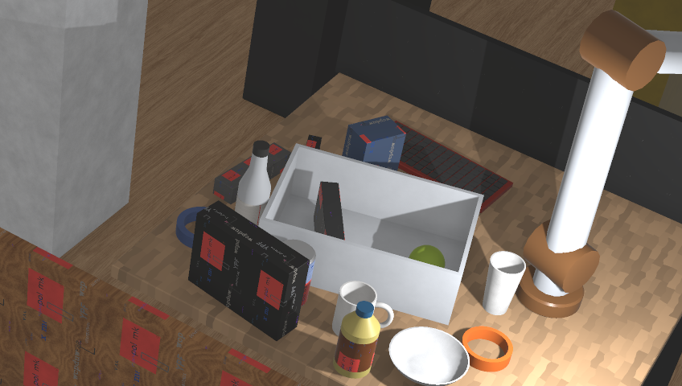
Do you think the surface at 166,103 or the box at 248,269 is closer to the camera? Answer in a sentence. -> Between the box at 248,269 and the surface at 166,103, the nearer to the camera turns out to be the box at 248,269.
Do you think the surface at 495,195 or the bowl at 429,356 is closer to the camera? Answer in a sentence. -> Between the bowl at 429,356 and the surface at 495,195, the nearer to the camera turns out to be the bowl at 429,356.
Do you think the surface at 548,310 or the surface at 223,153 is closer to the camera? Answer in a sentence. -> Between the surface at 223,153 and the surface at 548,310, the nearer to the camera turns out to be the surface at 548,310.
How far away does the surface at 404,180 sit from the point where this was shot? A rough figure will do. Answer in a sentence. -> Measured from the camera, the surface at 404,180 is 2.8 metres away.
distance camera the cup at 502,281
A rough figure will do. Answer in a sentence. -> Along the camera's viewing axis, the cup at 502,281 is 2.6 metres out.
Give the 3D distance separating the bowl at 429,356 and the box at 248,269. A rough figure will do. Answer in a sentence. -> Measured point to point, the bowl at 429,356 and the box at 248,269 are 0.4 metres apart.
